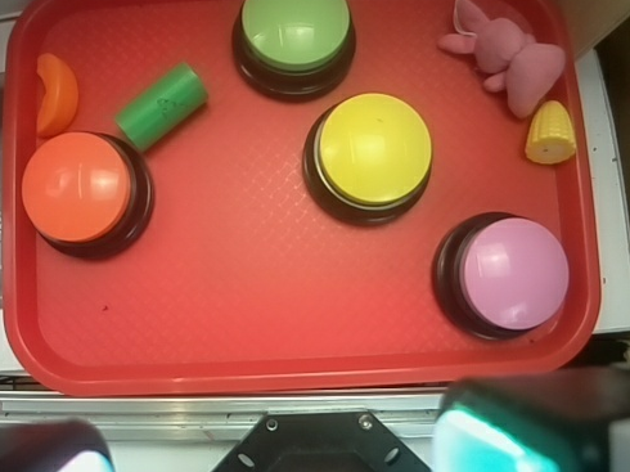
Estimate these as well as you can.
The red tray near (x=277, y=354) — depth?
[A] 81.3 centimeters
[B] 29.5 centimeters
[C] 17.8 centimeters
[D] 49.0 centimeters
B
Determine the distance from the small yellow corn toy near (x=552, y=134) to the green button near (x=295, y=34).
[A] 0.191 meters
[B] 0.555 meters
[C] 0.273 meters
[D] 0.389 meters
A
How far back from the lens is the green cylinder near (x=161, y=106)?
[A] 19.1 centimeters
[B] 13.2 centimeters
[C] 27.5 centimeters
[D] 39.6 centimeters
C
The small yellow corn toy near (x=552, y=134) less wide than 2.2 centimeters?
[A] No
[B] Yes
A
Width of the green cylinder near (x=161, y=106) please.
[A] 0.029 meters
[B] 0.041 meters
A
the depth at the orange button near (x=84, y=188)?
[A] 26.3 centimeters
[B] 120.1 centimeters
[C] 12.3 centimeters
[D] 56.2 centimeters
A
